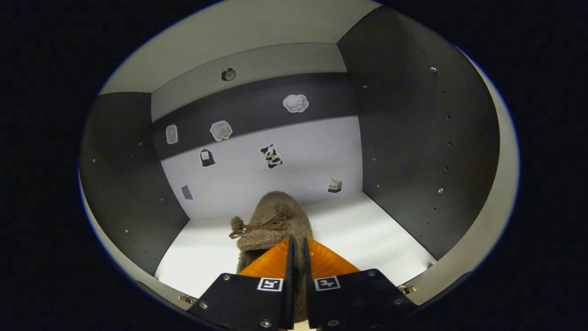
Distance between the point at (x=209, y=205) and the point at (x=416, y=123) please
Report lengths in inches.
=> 18.7 in
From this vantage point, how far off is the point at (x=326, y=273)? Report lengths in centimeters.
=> 7.2 cm
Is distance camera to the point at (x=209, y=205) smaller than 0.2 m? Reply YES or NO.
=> NO
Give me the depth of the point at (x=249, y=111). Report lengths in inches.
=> 11.0 in
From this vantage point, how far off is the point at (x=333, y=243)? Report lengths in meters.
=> 0.225 m
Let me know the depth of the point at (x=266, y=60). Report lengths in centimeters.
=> 24.2 cm
